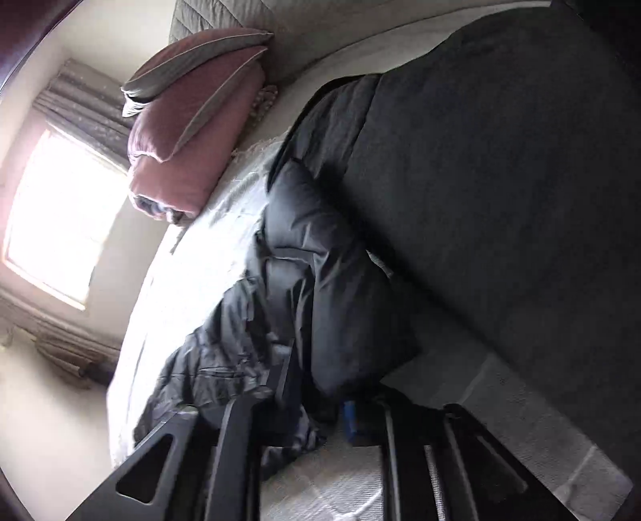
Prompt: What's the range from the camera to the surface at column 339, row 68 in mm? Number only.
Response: 354

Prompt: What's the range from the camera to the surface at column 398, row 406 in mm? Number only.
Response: 69

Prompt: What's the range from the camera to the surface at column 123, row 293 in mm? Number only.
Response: 1911

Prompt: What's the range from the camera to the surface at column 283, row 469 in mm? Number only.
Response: 129

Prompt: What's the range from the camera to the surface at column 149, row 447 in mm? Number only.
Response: 45

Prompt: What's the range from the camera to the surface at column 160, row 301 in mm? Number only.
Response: 550

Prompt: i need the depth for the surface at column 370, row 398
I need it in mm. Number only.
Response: 77

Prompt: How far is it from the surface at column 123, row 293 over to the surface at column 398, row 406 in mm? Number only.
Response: 2711

